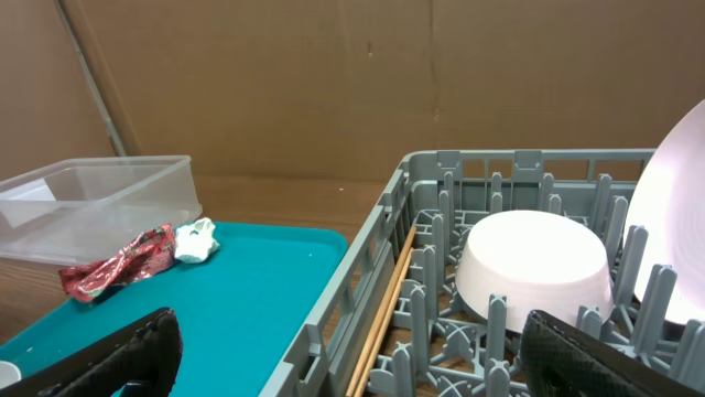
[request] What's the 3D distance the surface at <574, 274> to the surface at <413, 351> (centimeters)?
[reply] 12 cm
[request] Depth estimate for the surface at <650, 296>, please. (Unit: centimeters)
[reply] 24 cm
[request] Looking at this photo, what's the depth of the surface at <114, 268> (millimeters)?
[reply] 438 mm
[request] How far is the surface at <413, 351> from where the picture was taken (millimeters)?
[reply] 264 mm
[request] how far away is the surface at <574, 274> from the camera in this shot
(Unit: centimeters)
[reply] 24 cm
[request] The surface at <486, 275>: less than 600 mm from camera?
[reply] Yep
